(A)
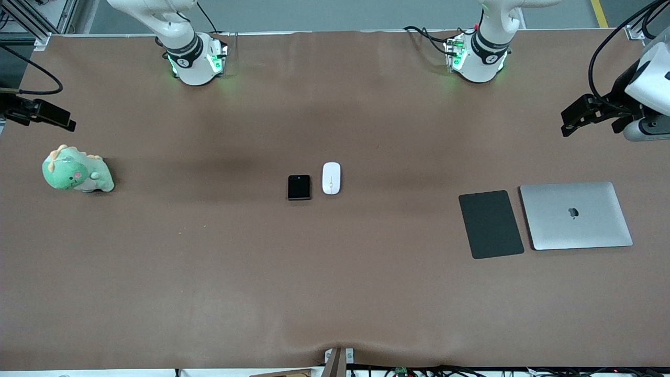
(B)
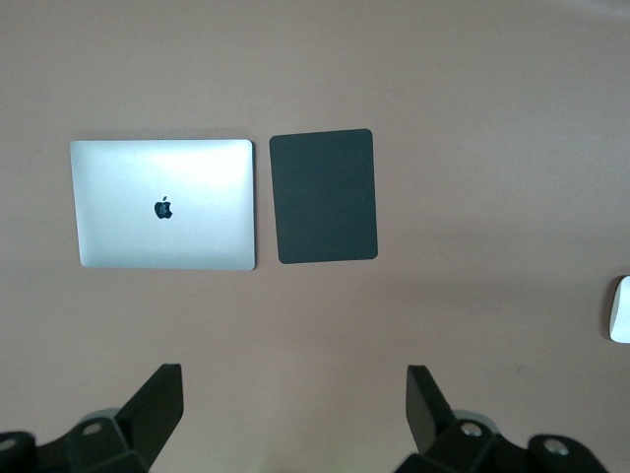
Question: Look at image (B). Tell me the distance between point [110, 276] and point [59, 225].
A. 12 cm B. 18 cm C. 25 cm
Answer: A

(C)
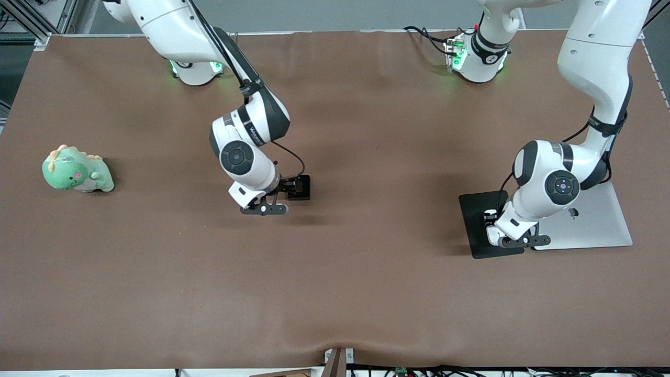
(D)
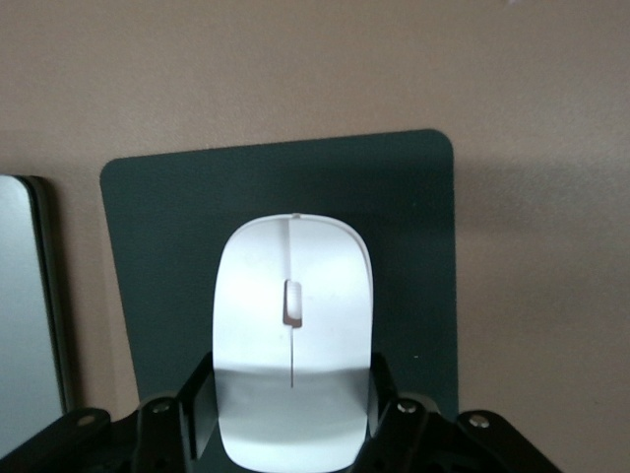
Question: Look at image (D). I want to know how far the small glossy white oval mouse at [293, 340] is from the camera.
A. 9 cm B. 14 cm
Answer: B

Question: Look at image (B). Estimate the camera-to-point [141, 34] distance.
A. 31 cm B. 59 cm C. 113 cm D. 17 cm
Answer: B

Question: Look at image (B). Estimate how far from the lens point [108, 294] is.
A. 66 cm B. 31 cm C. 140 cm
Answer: A

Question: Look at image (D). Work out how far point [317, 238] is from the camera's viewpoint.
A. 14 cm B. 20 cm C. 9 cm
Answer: A

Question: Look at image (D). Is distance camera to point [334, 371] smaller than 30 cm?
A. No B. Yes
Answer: B

